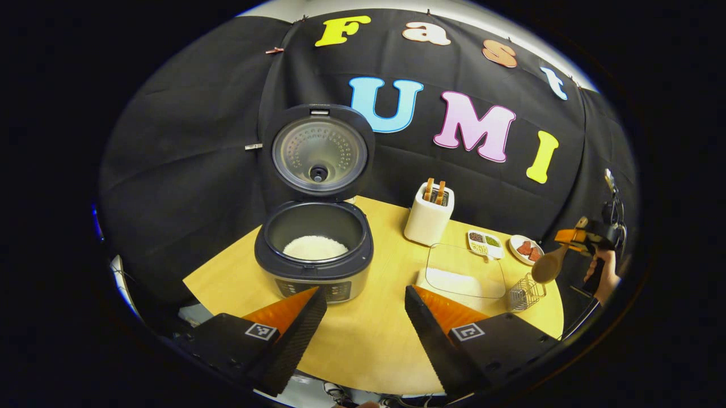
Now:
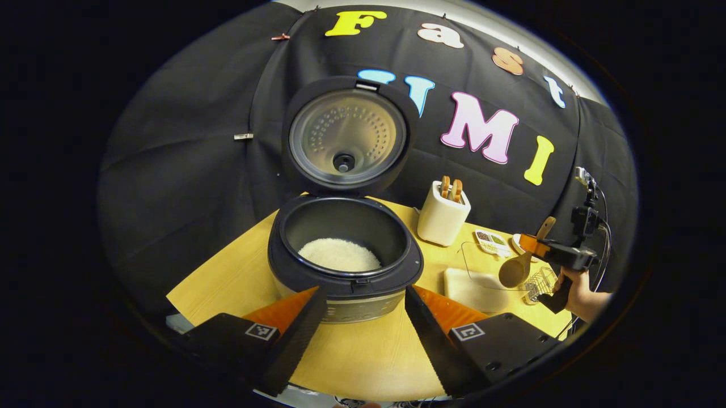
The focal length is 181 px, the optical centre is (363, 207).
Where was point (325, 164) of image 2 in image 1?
[304, 175]
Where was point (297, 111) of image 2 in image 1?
[273, 138]
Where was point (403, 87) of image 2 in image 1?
[392, 92]
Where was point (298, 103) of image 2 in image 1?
[274, 128]
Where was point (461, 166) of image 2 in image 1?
[457, 166]
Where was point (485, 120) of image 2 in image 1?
[479, 118]
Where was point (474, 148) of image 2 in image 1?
[469, 148]
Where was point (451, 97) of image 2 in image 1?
[441, 97]
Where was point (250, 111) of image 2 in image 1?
[258, 123]
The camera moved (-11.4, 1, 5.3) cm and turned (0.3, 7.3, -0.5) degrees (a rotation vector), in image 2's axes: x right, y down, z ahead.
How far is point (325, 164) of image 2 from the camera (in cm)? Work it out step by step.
Match in image 1: (304, 175)
Lens distortion: too large to triangulate
Depth by eye ≈ 32.3 cm
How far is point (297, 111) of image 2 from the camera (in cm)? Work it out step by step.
Match in image 1: (273, 138)
Lens distortion: too large to triangulate
Depth by eye ≈ 22.2 cm
